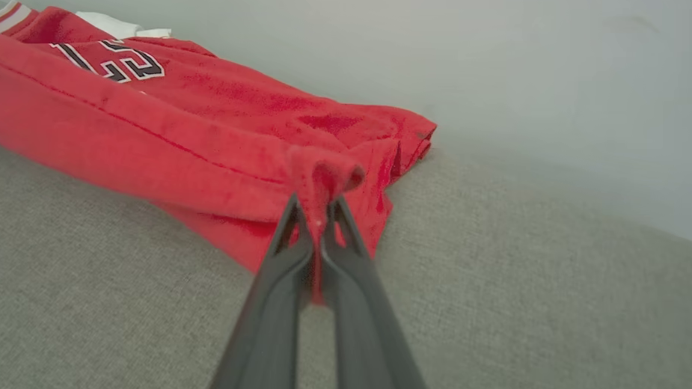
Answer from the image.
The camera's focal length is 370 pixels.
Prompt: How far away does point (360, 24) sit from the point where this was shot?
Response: 40.8 cm

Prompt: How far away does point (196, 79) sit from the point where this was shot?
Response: 29.0 cm

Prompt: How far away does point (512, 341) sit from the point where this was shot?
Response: 20.7 cm

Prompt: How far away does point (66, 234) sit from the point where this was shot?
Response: 19.9 cm

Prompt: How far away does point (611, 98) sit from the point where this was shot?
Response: 37.8 cm

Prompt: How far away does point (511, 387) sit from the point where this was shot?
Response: 19.1 cm

